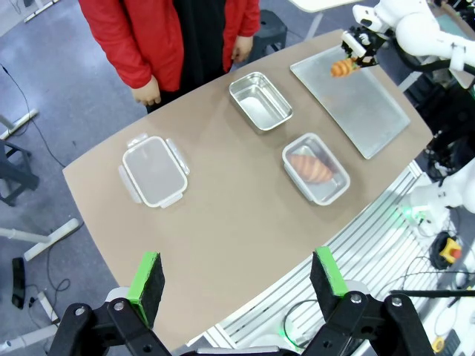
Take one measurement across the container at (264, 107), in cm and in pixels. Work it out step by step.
Actual size ≈ 18.3 cm
Opposite edges: (243, 77), (277, 126)
Size in pixels = √((277 − 243)² + (126 − 77)²) = 60 px
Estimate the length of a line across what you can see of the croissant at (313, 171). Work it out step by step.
Actual size ≈ 12.0 cm
Opposite edges: (294, 154), (325, 182)
Size in pixels = √((325 − 294)² + (182 − 154)²) = 42 px
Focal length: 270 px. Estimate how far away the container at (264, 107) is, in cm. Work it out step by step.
Depth = focal length × actual size / size in pixels = 270 × 18.3 / 60 = 82.3 cm
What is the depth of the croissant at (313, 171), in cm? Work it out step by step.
Depth = focal length × actual size / size in pixels = 270 × 12.0 / 42 = 77.1 cm
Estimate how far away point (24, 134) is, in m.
1.562
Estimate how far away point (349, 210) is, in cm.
73.9
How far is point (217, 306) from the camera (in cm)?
63.0
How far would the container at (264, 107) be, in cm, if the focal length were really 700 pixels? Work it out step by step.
Depth = focal length × actual size / size in pixels = 700 × 18.3 / 60 = 213.5 cm
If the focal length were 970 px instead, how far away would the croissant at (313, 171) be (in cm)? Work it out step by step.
Depth = focal length × actual size / size in pixels = 970 × 12.0 / 42 = 277.1 cm
